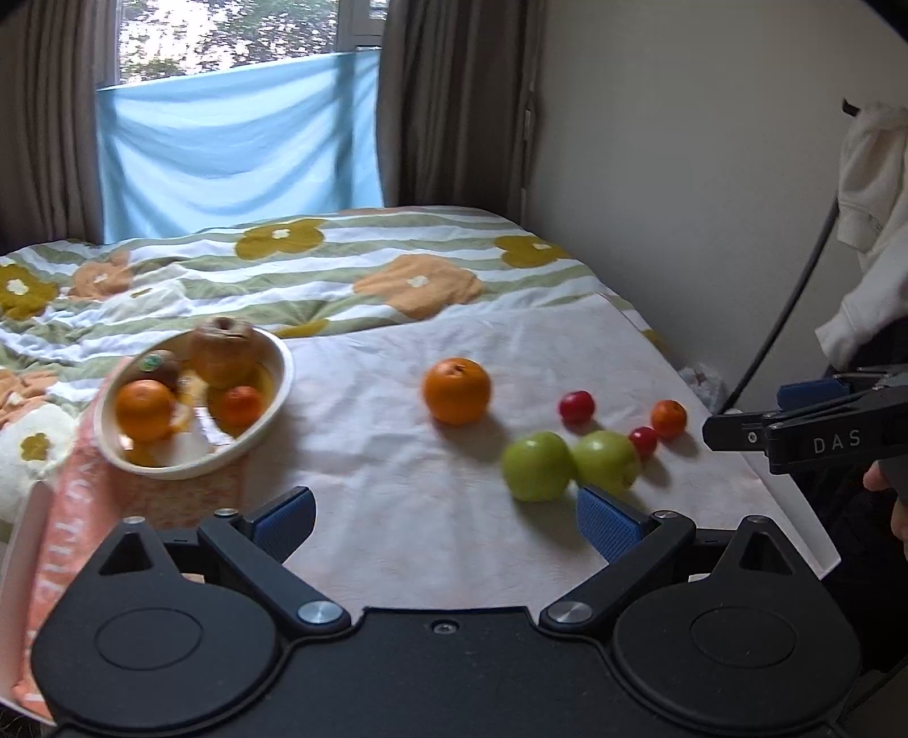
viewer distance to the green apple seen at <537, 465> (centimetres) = 28.8
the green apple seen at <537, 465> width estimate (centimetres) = 5.1
